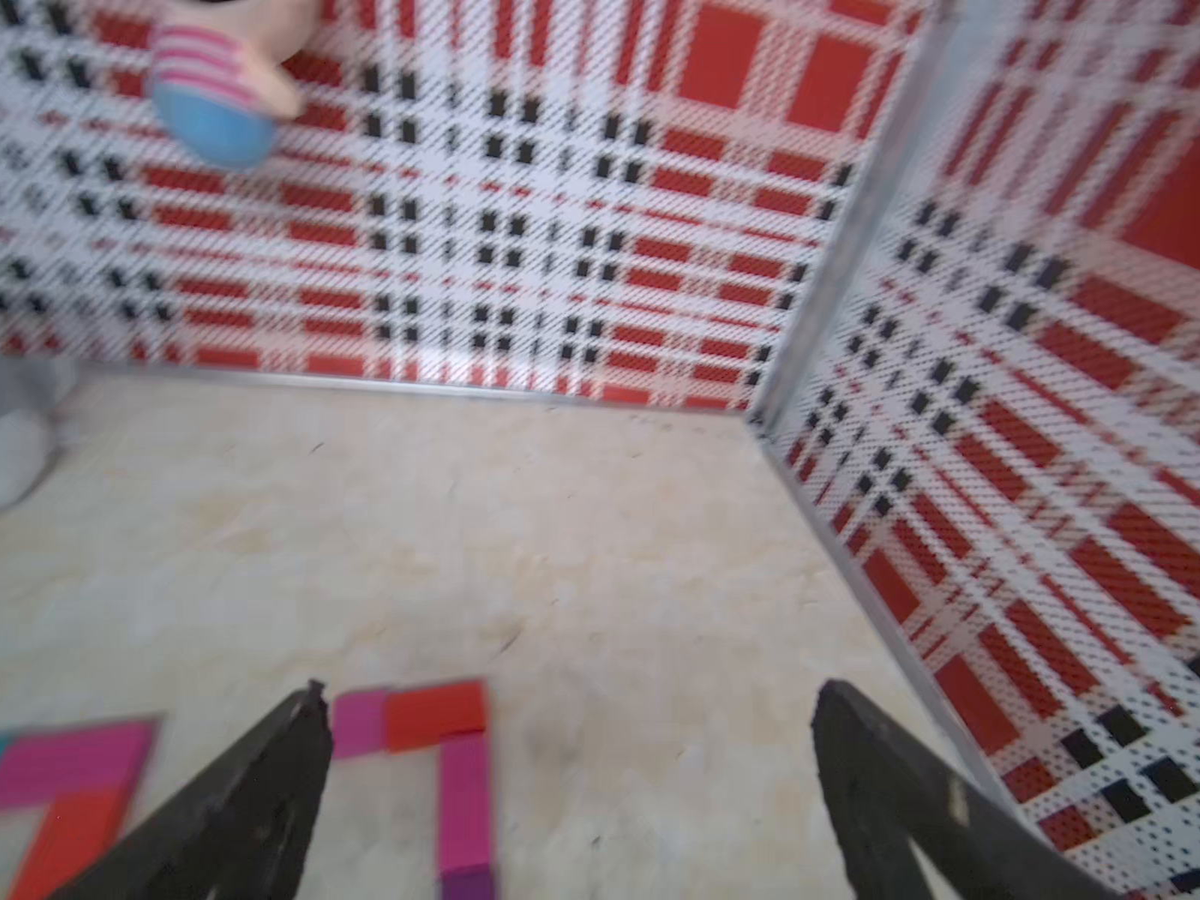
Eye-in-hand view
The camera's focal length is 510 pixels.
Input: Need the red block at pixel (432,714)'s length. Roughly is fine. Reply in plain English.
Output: At its longest, the red block at pixel (432,714) measures roughly 61 mm.
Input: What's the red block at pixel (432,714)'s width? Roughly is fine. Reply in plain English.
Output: The red block at pixel (432,714) is roughly 34 mm across.
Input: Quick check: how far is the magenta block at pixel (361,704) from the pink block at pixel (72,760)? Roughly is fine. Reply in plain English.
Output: The actual distance between the magenta block at pixel (361,704) and the pink block at pixel (72,760) is close to 144 mm.
